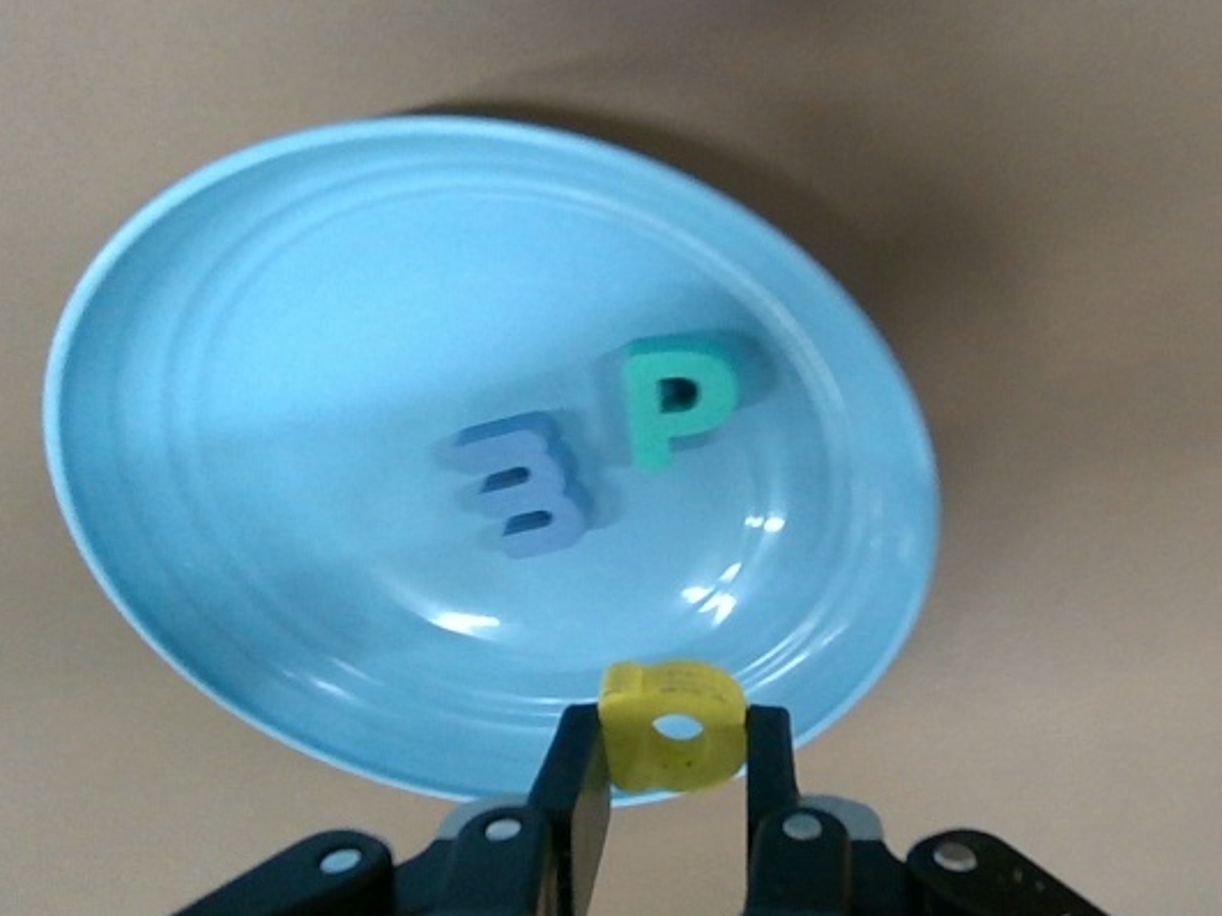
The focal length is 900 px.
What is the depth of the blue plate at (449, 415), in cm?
19.8
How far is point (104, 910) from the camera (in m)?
0.324
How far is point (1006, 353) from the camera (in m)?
0.207
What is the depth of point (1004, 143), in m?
0.181
